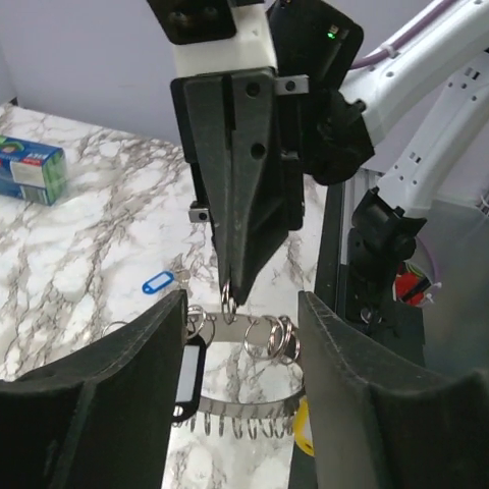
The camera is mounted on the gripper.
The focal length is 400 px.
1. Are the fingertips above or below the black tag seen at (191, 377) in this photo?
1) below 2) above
2)
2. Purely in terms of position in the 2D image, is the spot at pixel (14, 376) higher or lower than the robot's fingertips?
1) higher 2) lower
2)
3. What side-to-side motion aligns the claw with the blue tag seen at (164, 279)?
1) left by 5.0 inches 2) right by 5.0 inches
1)
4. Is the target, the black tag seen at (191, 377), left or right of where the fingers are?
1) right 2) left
2)
